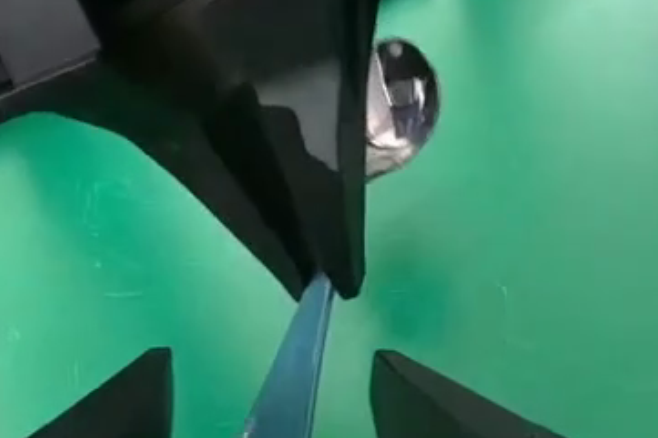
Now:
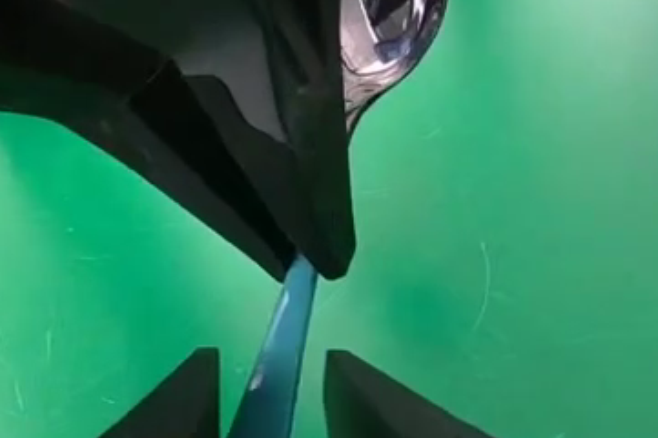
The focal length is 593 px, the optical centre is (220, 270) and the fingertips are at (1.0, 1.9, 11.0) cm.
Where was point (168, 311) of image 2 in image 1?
[194, 347]
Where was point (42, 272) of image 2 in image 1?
[70, 308]
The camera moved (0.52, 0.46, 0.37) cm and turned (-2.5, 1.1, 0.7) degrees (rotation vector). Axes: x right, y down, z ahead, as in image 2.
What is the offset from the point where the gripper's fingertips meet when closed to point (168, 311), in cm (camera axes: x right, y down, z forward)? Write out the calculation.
Same point in image 1: (194, 347)
Lens distortion: small
With the camera's turn undone = (194, 347) rotated by (2.5, -1.1, -0.7) degrees = (184, 321)
Disparity in x = 184 - 168 = 16 px
Pixels from centre = 184 - 220 = -36 px
Depth = (focal length * move right - pixels from centre * move ahead) / disparity = (593 * 0.52 - (-36) * 0.37) / 16 = (308.36 - (-13.32)) / 16 = 321.68 / 16 = 20.1 cm
Right of the camera = (x - centre x) * depth / focal length = (168 - 220) * 20.1 / 593 = -1.8 cm
Down from the camera = (y - centre y) * depth / focal length = (311 - 270) * 20.1 / 593 = 1.4 cm
Offset = (right, down, depth) - fingertips = (-1.8, 1.4, 20.1) - (1.0, 1.9, 11.0) = (-2.8, -0.5, 9.1) cm
Between the fingers? no
